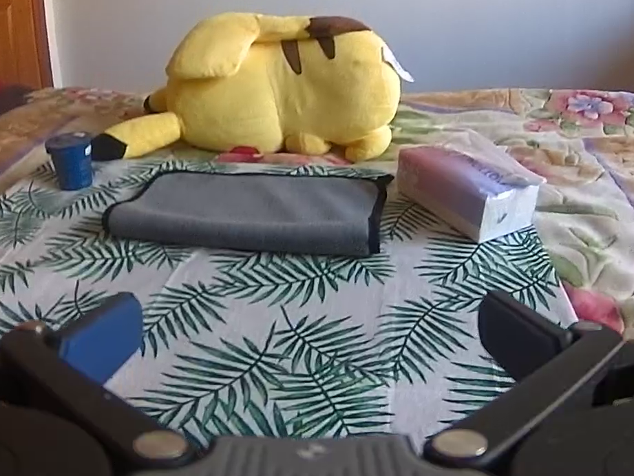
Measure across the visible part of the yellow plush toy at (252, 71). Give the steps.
True size: about 20.8 cm
Edges: (252, 147), (253, 14)
Size in the image = sqrt((253 - 252)^2 + (147 - 14)^2) = 133 px
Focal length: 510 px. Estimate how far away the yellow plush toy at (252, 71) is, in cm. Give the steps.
Depth = focal length * true size / size in the image = 510 * 20.8 / 133 = 79.8 cm
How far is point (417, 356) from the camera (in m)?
0.345
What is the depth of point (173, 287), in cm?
42.3
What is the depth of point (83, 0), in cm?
176.4
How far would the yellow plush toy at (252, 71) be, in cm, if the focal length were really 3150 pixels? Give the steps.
Depth = focal length * true size / size in the image = 3150 * 20.8 / 133 = 492.6 cm
